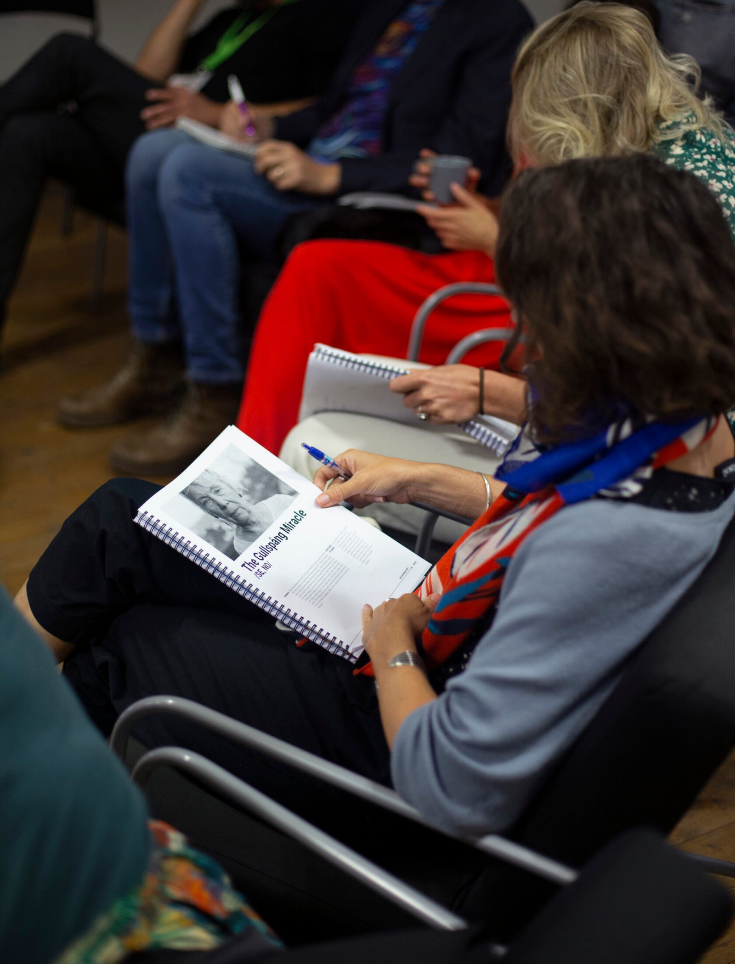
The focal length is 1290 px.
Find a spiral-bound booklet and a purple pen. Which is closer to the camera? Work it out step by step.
Spiral-bound booklet: pixel (279, 541), depth ≈ 138.3 cm
Purple pen: pixel (241, 103), depth ≈ 244.5 cm
Compare the depths: 138.3 < 244.5
Answer: spiral-bound booklet
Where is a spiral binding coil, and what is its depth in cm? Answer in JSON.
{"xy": [243, 585], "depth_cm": 135.3}
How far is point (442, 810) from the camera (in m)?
1.16
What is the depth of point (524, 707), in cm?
112.8
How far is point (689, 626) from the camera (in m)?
1.11
